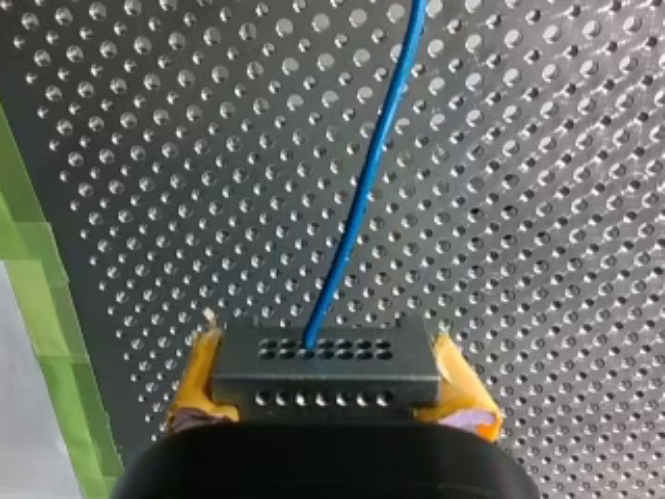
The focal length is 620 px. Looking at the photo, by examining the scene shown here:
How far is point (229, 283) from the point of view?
420 millimetres

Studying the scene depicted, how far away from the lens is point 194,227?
1.316 ft

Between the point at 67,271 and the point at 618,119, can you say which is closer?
the point at 618,119

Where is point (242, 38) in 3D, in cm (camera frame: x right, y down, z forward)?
(-5.0, -11.5, 34.5)

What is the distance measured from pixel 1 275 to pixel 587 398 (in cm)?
42.0

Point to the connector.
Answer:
[327, 364]

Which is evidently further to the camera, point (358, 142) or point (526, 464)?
point (526, 464)

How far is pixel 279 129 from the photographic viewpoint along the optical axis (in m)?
0.37

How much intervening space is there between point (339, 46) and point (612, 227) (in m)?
0.20

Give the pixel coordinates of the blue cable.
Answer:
(373, 165)

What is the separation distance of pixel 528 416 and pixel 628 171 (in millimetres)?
192

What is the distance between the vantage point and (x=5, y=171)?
1.280ft

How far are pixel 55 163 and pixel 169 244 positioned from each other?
85 millimetres

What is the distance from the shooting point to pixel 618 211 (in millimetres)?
381

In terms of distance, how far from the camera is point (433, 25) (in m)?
0.34

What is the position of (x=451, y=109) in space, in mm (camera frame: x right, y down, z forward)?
(67, -79, 358)

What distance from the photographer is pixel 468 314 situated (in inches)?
16.59

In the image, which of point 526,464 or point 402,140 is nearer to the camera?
point 402,140

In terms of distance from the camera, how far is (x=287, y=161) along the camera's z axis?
37.7 cm
